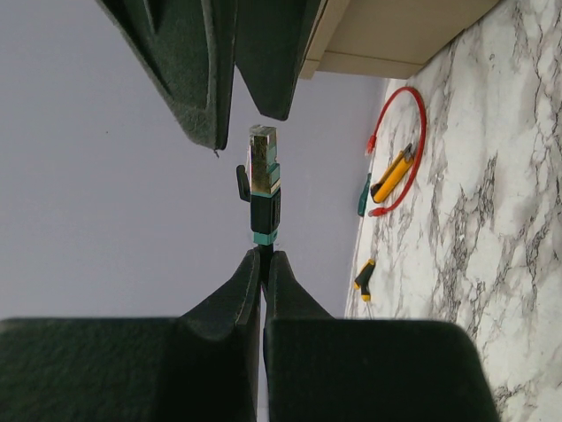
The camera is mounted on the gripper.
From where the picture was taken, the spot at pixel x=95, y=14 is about 23.0 inches away.
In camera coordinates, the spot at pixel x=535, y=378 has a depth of 10.1 inches.
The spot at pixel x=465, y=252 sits 14.0 inches from the camera.
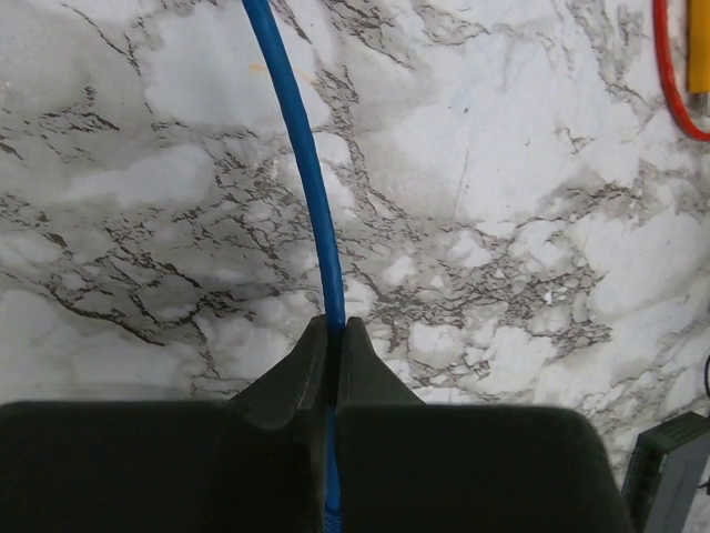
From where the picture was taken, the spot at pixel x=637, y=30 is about 9.0 inches away.
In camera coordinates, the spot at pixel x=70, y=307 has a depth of 5.1 inches.
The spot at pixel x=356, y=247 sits 6.9 inches from the camera.
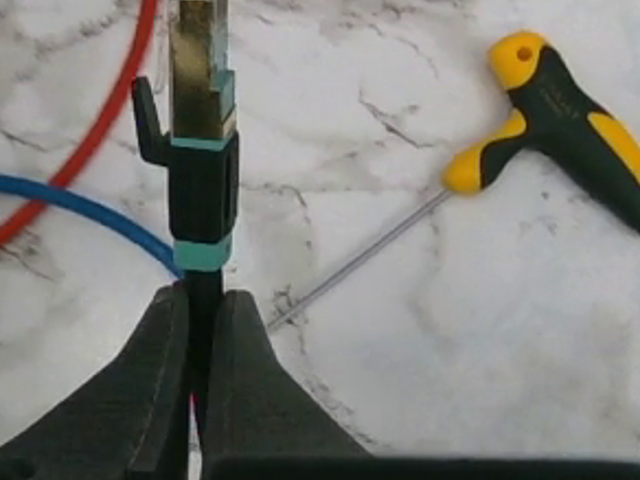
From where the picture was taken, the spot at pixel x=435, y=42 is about 11.7 inches away.
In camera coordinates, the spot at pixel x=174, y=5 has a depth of 4.5 inches.
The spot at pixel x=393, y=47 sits 11.7 inches from the camera.
